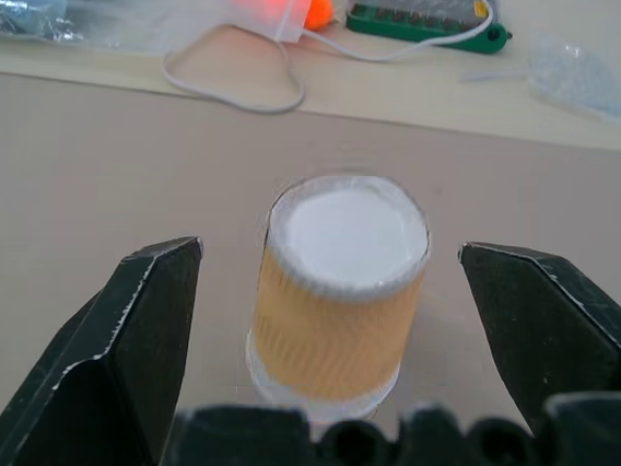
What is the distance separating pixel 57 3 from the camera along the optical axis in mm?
356

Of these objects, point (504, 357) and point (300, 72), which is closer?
point (504, 357)

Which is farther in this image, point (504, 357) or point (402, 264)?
point (402, 264)

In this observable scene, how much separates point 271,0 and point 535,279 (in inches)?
13.88

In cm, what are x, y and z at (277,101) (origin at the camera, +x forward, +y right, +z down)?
(33.9, -2.6, -10.4)

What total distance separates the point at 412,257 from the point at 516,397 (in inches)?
2.50

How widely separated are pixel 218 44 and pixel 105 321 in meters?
0.37

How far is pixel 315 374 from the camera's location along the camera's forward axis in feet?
0.49

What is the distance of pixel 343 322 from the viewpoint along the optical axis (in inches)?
5.31

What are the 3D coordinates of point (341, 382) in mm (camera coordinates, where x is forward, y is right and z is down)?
(151, 11, 52)

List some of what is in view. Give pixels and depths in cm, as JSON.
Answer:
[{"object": "cup", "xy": [340, 295], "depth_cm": 12.9}]

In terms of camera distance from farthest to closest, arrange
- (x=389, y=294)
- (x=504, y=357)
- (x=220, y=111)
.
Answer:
(x=220, y=111) > (x=389, y=294) > (x=504, y=357)

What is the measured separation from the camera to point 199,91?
333mm

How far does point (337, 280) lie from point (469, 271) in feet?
0.14

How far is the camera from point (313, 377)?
0.15m

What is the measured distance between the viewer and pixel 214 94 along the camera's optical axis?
1.092ft

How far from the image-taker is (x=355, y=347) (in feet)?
0.47

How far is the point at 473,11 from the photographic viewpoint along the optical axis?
1.376 feet
